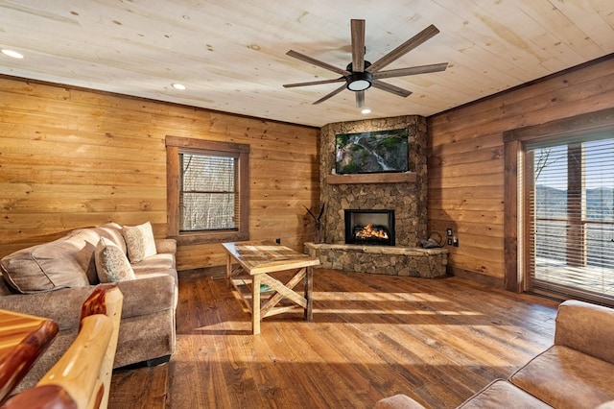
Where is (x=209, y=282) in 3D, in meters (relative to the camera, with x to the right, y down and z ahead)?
(-1.43, 1.15, 3.92)

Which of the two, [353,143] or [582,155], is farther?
[353,143]

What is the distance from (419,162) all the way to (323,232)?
6.77ft

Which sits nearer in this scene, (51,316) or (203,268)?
(51,316)

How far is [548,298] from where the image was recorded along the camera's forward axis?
3.17 meters

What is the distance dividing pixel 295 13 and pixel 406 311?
9.72 feet

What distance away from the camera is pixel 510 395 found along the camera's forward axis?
1.03 meters

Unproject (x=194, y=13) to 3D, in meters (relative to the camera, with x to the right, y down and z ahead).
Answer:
(-0.87, -1.47, 2.05)

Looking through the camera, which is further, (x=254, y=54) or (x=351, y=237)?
(x=351, y=237)

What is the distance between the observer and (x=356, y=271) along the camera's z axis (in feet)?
14.6

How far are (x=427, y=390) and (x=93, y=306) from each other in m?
1.94

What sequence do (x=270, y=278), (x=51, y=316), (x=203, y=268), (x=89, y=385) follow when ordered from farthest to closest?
(x=203, y=268) > (x=270, y=278) > (x=51, y=316) > (x=89, y=385)

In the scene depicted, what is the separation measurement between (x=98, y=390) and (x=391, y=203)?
4.50 meters

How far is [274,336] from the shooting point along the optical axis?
2.37 metres

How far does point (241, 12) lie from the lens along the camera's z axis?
2047mm

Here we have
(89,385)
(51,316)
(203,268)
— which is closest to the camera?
(89,385)

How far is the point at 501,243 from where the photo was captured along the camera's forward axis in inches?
142

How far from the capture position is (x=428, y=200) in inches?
180

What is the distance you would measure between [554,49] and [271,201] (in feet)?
13.2

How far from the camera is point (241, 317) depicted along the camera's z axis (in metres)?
2.75

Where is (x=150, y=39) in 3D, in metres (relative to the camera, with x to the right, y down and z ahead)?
(-1.40, -1.47, 2.38)

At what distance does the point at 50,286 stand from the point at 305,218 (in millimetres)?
3818

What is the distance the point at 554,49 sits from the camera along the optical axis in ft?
8.35
